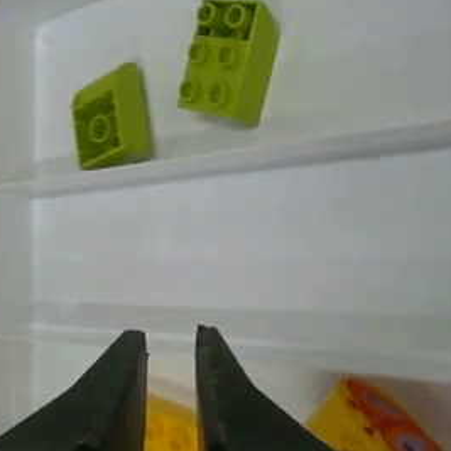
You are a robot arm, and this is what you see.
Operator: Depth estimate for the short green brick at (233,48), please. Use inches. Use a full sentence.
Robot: The short green brick at (233,48) lies at roughly 10.6 in from the camera.
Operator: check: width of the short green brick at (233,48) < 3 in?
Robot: yes
